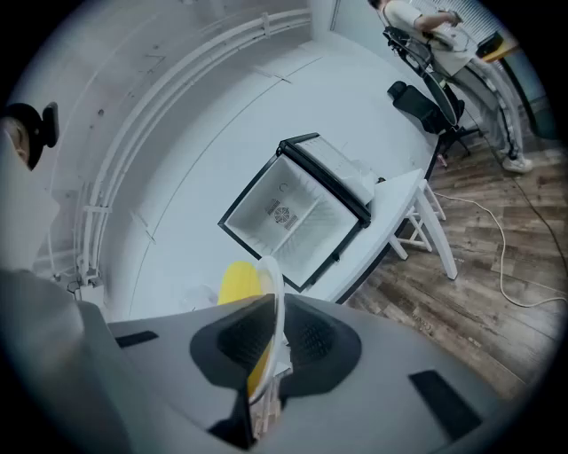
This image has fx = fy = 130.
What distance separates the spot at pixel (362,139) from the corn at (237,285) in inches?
Estimated: 63.3 in.
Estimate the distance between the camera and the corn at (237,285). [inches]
5.5 in or so.
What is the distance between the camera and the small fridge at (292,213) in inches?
Approximately 28.6 in.
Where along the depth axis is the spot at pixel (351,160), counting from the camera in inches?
About 26.4 in.
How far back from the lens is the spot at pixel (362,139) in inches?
42.9 in or so.
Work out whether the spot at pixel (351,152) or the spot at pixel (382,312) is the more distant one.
My answer is the spot at pixel (351,152).
